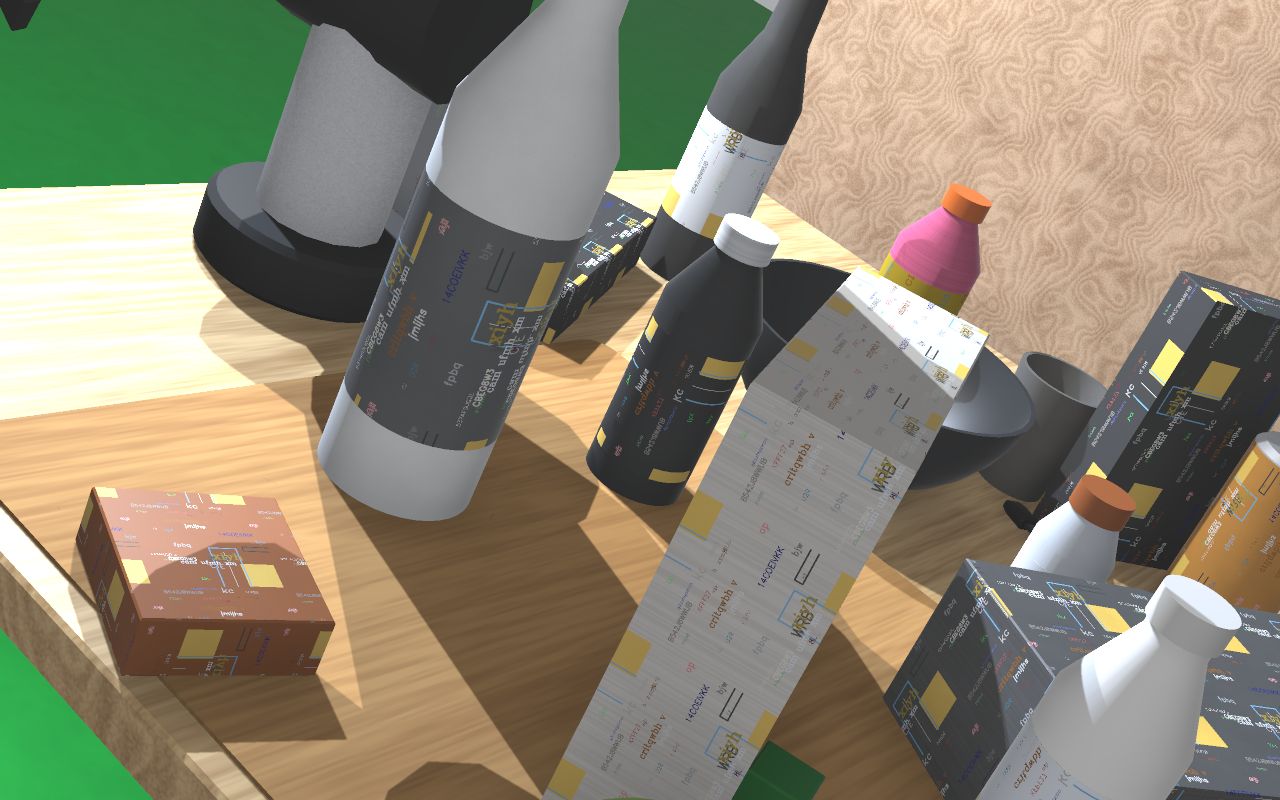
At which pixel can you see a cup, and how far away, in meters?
[1050, 426], 1.062 meters

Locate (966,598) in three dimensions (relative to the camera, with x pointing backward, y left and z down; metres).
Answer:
(-0.772, -0.147, 0.090)

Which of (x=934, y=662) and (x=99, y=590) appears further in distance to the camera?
(x=934, y=662)

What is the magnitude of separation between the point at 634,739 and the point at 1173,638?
0.19m

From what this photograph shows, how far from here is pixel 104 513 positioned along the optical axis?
646mm

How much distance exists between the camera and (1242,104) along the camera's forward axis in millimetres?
1195

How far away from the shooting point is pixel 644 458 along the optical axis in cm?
87.0

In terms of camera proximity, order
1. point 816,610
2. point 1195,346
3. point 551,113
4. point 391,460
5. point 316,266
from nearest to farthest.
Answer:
point 816,610 → point 551,113 → point 391,460 → point 316,266 → point 1195,346

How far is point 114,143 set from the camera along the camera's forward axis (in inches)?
109.87

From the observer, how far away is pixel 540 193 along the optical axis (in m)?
0.71

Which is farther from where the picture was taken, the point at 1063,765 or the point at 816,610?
the point at 1063,765

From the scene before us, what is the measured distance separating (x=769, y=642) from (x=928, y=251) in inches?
22.61

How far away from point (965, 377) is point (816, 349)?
71mm

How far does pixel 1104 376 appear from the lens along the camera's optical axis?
50.34 inches

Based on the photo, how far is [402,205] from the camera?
1.03 metres

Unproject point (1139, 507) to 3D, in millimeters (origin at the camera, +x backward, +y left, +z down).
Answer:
(-1050, -307, 66)

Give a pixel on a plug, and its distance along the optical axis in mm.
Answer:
(1020,515), 1054 mm

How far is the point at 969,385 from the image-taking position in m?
1.08

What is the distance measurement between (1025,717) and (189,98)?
264.0 cm
